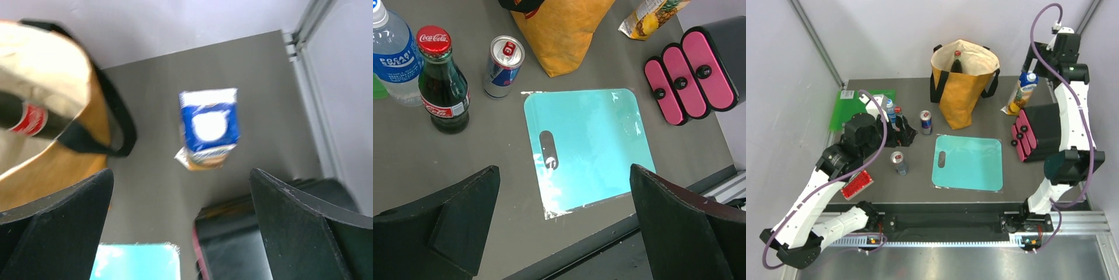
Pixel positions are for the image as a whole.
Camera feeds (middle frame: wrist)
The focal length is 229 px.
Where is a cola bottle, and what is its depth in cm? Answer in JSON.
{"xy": [443, 81], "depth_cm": 24.4}
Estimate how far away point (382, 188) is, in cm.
35.4
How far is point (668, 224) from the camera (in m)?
0.09
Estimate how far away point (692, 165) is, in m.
0.63
